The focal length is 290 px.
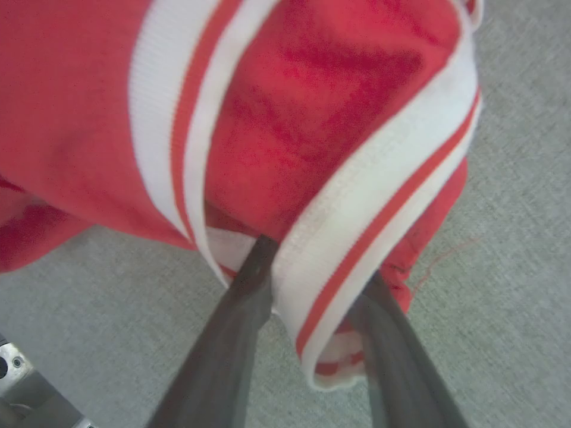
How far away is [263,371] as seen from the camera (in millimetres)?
100

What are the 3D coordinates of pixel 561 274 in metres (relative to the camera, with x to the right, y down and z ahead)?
(0.092, 0.020, 0.092)

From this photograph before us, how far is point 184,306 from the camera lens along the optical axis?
0.102 metres

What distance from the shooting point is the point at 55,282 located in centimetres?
10.6

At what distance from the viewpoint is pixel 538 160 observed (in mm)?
88

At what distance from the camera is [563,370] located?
0.313ft

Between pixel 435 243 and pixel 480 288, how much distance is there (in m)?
0.022

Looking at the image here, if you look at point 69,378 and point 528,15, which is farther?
point 69,378

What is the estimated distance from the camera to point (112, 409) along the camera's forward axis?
0.106m

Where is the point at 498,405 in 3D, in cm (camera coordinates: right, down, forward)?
(7.5, 6.7, 9.7)

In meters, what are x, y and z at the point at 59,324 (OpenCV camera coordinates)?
(-0.079, 0.039, 0.104)

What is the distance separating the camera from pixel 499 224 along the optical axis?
9.0 cm

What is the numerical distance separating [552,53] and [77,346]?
18.5 centimetres

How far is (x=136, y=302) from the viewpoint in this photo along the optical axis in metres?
0.103

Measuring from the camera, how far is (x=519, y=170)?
0.088 m

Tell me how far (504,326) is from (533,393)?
0.029 meters

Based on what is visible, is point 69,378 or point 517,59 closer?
point 517,59

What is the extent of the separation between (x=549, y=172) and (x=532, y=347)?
0.059 metres

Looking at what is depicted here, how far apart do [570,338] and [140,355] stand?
5.87 inches

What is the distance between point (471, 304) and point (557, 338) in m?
0.035
